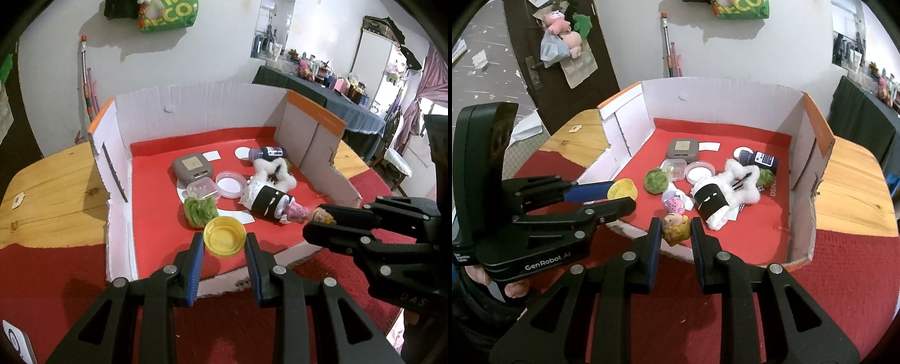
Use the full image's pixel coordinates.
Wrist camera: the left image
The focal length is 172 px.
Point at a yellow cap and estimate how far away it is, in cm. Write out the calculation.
Pixel: (224, 237)
Edges: (224, 216), (224, 258)
Apparent size = 258 − 216 = 42 px
Real size ≈ 3.1 cm
Depth = focal length × real size / apparent size = 172 × 3.1 / 42 = 12.7 cm
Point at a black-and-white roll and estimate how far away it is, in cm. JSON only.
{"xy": [268, 204], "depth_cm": 18.7}
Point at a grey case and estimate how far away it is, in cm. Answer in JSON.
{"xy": [192, 167], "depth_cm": 21.7}
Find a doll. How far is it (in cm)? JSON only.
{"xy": [321, 215], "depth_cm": 11.6}
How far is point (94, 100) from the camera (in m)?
0.74
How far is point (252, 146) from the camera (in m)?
0.29
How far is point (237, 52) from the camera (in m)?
0.91
